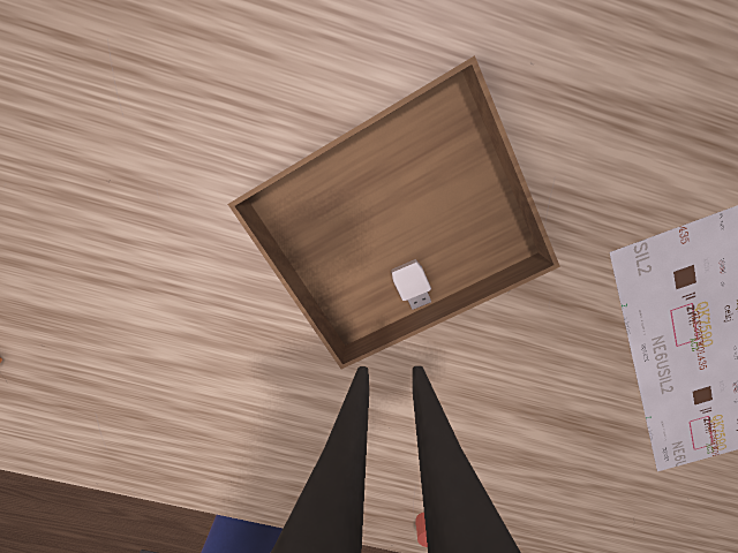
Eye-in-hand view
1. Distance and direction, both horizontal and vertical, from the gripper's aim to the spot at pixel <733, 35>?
18.5 cm to the right, 14.6 cm up.
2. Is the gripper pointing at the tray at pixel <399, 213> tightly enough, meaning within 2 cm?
No.
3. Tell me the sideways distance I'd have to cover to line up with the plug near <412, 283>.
1.6 cm to the right.
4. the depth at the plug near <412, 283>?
Roughly 25.6 cm.
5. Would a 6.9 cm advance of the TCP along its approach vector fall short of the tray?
Yes.
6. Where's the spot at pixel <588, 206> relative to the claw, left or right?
Right.
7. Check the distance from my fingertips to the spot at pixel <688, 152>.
Roughly 22.8 cm.
